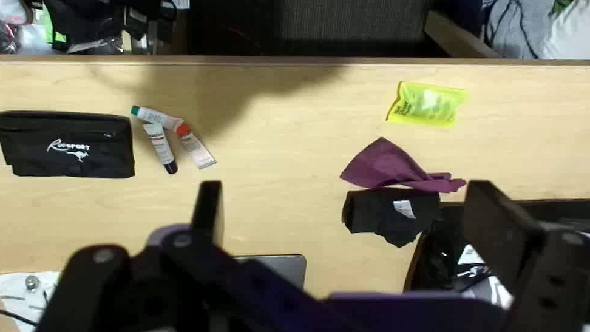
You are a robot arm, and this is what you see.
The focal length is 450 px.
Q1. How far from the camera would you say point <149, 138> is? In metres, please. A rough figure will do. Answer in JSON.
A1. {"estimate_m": 0.61}

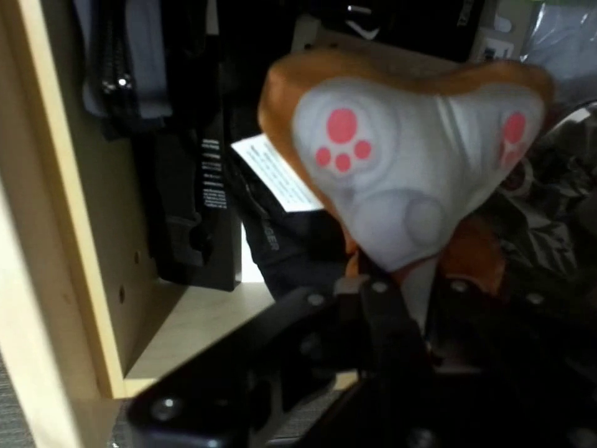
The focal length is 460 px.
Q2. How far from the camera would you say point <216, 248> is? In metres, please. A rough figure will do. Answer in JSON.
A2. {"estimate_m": 0.27}

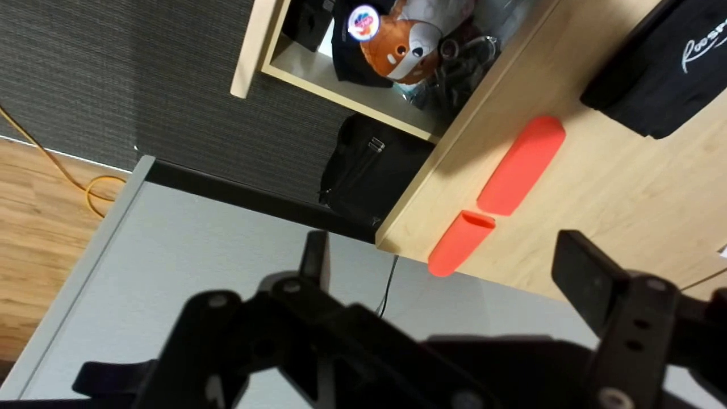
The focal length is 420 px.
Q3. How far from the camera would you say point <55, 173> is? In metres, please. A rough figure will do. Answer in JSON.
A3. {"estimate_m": 1.47}

